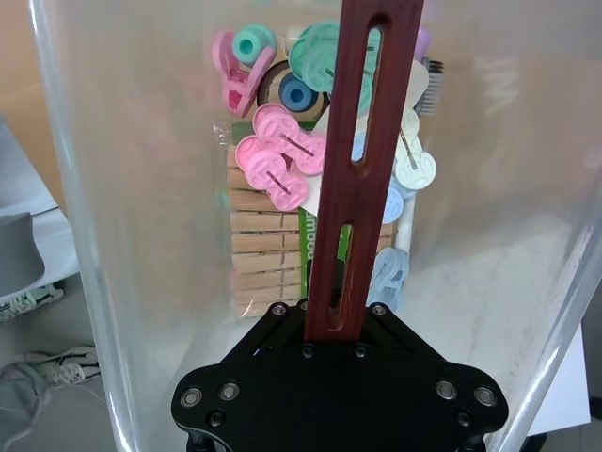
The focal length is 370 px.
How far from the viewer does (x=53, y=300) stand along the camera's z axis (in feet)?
3.312

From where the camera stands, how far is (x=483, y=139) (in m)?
0.387

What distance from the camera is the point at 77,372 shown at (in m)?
1.047

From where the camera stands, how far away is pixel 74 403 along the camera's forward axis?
46.77 inches

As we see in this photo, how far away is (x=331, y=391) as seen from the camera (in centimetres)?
10.9

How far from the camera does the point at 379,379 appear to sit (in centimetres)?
11.3

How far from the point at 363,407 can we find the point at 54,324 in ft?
4.058

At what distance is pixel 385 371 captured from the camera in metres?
0.115

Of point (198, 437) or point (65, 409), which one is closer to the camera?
point (198, 437)

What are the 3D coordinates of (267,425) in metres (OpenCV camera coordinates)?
(-0.009, 0.055, 0.101)

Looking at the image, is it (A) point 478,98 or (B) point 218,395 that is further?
(A) point 478,98

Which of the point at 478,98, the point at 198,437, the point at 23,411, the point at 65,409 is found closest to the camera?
the point at 198,437

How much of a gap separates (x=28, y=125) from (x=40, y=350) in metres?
0.999

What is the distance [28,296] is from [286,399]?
1148 millimetres

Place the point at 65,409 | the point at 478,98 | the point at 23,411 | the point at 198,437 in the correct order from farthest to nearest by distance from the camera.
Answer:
the point at 65,409 → the point at 23,411 → the point at 478,98 → the point at 198,437

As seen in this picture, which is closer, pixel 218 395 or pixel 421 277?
pixel 218 395

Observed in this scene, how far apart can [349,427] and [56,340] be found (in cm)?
126.9

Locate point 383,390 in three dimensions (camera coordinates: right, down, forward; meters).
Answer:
(0.025, 0.049, 0.109)

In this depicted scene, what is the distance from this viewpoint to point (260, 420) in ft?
0.335

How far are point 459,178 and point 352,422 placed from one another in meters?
0.357

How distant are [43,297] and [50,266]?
0.403m

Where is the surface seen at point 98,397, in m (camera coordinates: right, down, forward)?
(-0.650, 0.555, 1.183)

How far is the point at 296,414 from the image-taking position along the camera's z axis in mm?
103
